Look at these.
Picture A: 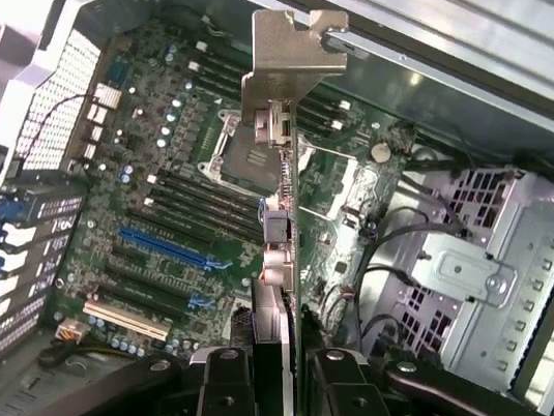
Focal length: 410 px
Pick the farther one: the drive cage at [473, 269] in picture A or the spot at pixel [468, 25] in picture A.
The spot at pixel [468, 25] in picture A, it's more distant.
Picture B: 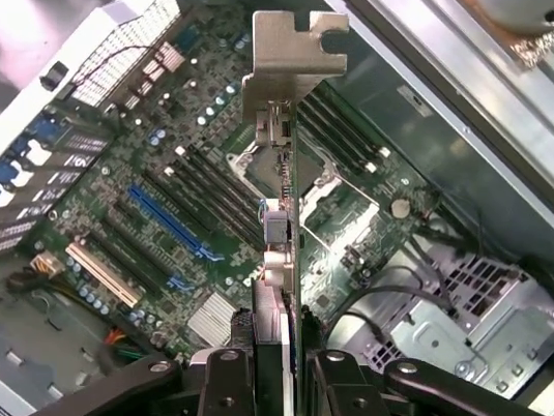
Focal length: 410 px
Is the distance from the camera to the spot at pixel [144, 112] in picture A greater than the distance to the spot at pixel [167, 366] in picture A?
Yes
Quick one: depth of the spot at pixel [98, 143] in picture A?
Maybe 15.1 inches.
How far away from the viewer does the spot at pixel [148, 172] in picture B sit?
It's about 15.5 inches away.
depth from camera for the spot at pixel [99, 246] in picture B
Looks like 15.6 inches.
